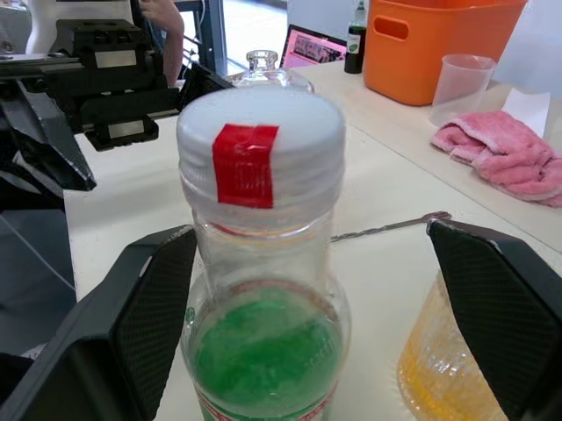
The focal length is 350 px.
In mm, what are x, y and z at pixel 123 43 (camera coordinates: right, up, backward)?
(-73, 77, -157)

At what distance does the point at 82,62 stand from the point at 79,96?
0.60 inches

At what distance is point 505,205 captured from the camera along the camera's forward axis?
0.365m

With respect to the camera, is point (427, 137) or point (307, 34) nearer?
point (427, 137)

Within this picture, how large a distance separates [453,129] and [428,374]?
0.363 meters

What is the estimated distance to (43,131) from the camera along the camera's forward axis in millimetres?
112

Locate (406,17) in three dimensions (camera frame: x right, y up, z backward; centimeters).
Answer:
(18.9, 28.9, -51.3)

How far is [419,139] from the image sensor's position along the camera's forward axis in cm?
48.2

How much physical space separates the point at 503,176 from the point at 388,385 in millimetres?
282

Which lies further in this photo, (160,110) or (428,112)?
(428,112)

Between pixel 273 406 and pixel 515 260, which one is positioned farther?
pixel 273 406

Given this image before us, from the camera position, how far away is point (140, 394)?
62 mm

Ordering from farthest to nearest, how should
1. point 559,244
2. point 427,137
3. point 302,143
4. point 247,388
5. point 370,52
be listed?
point 370,52 > point 427,137 > point 559,244 > point 247,388 > point 302,143

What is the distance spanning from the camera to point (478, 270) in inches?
3.00

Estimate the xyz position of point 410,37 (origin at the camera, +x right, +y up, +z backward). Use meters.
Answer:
(0.197, 0.261, -0.516)

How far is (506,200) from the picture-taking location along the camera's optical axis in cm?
37.4

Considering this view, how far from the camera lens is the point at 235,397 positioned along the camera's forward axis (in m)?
0.104

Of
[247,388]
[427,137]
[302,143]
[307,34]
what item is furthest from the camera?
[307,34]

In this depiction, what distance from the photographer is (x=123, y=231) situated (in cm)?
31.9

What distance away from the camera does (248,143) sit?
60 millimetres

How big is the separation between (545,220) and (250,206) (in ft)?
1.295

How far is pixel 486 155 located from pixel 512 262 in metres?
0.393

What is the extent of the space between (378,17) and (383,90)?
0.118m
